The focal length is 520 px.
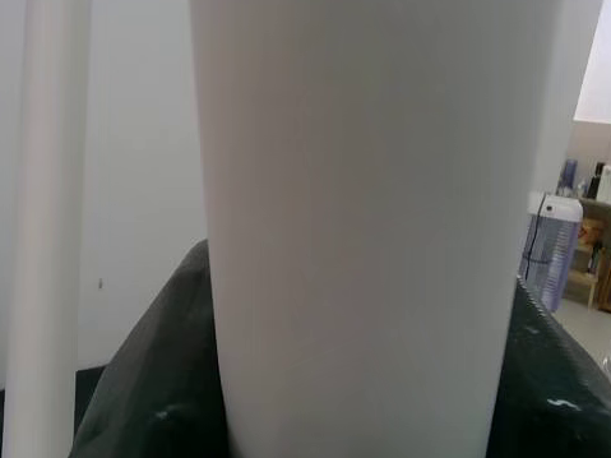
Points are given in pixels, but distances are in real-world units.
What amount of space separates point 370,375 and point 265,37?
0.037 meters

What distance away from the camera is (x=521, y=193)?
0.061 metres

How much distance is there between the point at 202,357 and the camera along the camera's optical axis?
0.190 feet

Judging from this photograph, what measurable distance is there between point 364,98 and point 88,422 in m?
0.045

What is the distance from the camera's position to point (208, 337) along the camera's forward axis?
0.060 metres

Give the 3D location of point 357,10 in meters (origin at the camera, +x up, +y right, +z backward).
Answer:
(0.022, 0.005, -0.052)

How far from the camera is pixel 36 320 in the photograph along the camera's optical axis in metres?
0.218

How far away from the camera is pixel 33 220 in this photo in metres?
0.210

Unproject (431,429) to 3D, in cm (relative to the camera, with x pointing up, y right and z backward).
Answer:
(-2.1, 1.4, -5.6)

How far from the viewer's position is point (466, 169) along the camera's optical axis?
0.058m

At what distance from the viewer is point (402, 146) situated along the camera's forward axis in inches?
2.19

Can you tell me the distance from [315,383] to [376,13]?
0.038 meters

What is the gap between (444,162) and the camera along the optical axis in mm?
57

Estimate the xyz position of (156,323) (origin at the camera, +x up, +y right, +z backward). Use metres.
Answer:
(-0.012, -0.018, -0.063)

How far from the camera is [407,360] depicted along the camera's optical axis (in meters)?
0.054

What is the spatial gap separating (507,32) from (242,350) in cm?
4.4

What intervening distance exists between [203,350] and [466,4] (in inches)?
1.82
